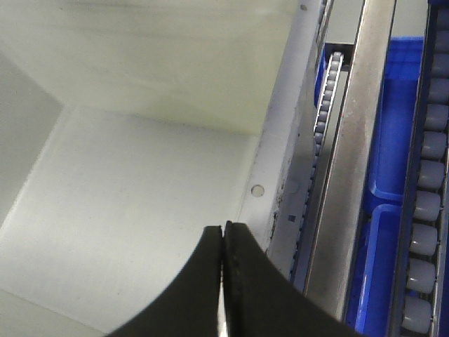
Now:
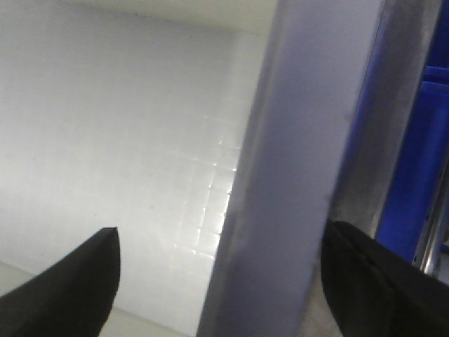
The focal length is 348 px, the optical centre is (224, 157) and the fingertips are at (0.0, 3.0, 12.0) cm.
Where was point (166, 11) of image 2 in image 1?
[204, 121]
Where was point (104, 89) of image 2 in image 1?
[154, 170]
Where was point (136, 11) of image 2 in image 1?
[184, 122]
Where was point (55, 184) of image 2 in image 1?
[104, 238]
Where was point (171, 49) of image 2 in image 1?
[204, 145]
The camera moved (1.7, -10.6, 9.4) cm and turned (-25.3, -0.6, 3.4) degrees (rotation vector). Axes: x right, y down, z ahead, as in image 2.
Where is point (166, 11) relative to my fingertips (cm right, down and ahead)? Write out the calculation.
Same point in image 1: (204, 121)
Lens distortion: small
Without the rotation = (204, 121) rotated by (25.3, 0.6, -3.4) degrees = (197, -52)
Shift in y = -52 − 11 = -63 px
Pixels from centre = -52 − 157 = -209 px
Depth = (focal length × move down − pixels from centre × move ahead) ÷ shift = (348 × (-10.6) − (-209) × 9.4) ÷ (-63) = (-3688.8 − (-1964.6)) ÷ (-63) = -1724.2 ÷ (-63) = 27.4 cm
Right of the camera = (x − centre x) × depth ÷ focal length = (166 − 224) × 27.4 ÷ 348 = -4.6 cm
Down from the camera = (y − centre y) × depth ÷ focal length = (11 − 157) × 27.4 ÷ 348 = -11.5 cm
Offset = (right, down, depth) − fingertips = (-4.6, -11.5, 27.4) − (0.0, 3.0, 12.0) = (-4.6, -14.5, 15.4) cm
Between the fingers? no
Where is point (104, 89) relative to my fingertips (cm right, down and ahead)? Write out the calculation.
Same point in image 1: (154, 170)
Lens distortion: small
Without the rotation = (154, 170) rotated by (25.3, 0.6, -3.4) degrees = (148, 13)
Shift in y = 13 − 89 = -76 px
Pixels from centre = 13 − 157 = -144 px
Depth = (focal length × move down − pixels from centre × move ahead) ÷ shift = (348 × (-10.6) − (-144) × 9.4) ÷ (-76) = (-3688.8 − (-1353.6)) ÷ (-76) = -2335.2 ÷ (-76) = 30.7 cm
Right of the camera = (x − centre x) × depth ÷ focal length = (104 − 224) × 30.7 ÷ 348 = -10.6 cm
Down from the camera = (y − centre y) × depth ÷ focal length = (89 − 157) × 30.7 ÷ 348 = -6.0 cm
Offset = (right, down, depth) − fingertips = (-10.6, -6.0, 30.7) − (0.0, 3.0, 12.0) = (-10.6, -9.0, 18.7) cm
Between the fingers? no
